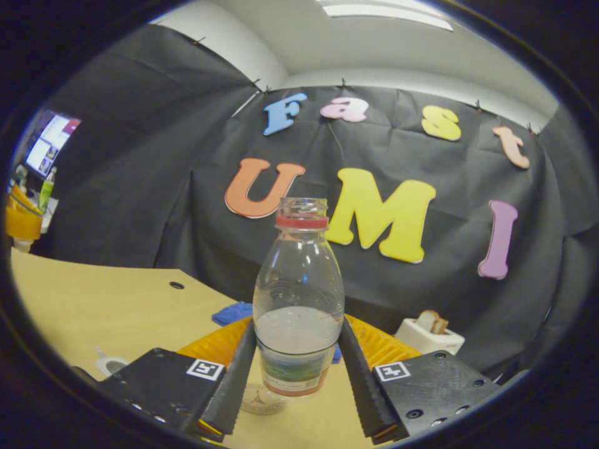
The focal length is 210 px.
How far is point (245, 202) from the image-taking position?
2.702 feet

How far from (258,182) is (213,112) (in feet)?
2.453

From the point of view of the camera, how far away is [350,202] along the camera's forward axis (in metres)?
0.678

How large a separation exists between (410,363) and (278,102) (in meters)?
1.455

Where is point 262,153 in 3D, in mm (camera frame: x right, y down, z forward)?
(-181, -399, 934)

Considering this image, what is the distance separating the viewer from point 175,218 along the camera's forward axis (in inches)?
36.04

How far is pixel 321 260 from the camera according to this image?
0.116m

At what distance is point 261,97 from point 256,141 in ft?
2.066

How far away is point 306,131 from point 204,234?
73.2 centimetres

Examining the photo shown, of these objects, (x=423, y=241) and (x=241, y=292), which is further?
(x=241, y=292)

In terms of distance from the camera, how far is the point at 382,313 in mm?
530

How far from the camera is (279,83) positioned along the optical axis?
1.424 m

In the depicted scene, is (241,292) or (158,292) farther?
(241,292)

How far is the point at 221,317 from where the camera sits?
0.468 meters

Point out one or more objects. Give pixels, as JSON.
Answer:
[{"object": "coaster", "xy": [260, 400]}]

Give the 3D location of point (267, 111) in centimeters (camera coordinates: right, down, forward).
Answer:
(-20.8, -83.3, 110.2)

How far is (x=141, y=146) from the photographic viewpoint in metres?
0.753

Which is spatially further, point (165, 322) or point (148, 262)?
point (148, 262)
